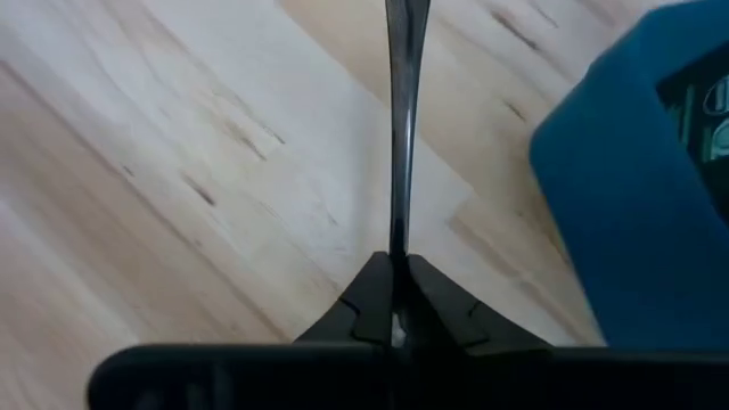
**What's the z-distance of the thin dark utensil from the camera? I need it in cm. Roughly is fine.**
11

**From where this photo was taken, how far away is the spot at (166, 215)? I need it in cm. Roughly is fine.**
14

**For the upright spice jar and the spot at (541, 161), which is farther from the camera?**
not in frame

